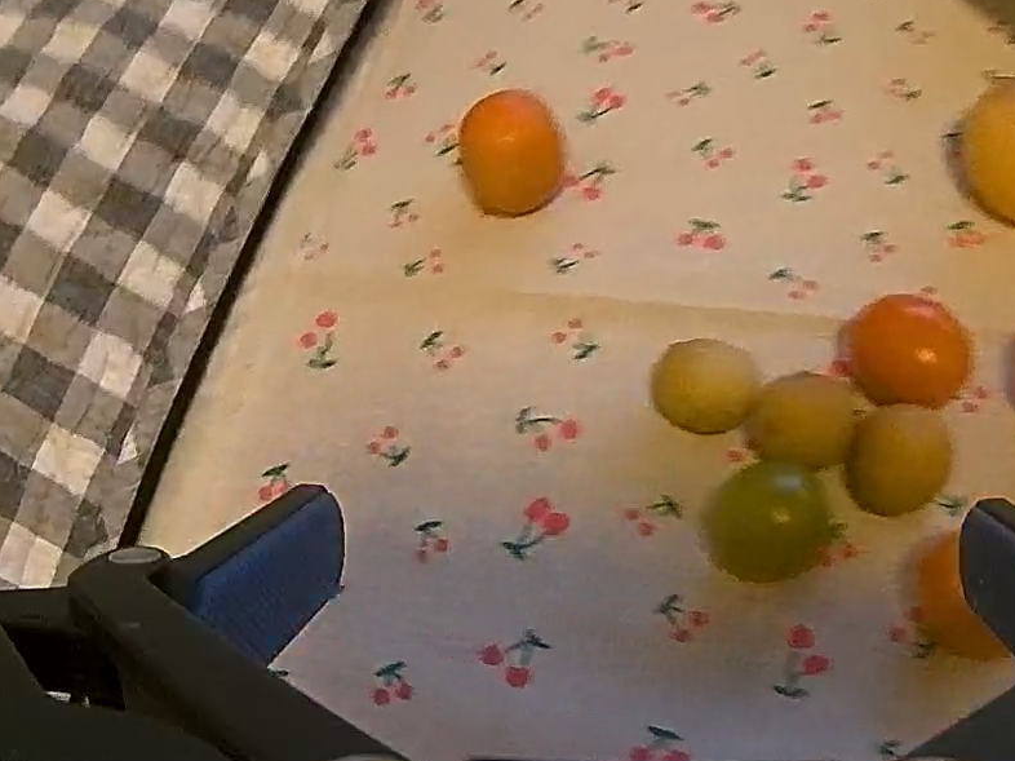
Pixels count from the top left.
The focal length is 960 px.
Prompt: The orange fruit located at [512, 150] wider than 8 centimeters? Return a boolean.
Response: False

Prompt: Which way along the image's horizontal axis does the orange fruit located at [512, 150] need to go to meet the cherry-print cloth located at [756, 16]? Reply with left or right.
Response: Right.

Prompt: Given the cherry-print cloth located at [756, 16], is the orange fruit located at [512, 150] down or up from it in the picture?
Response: Down.

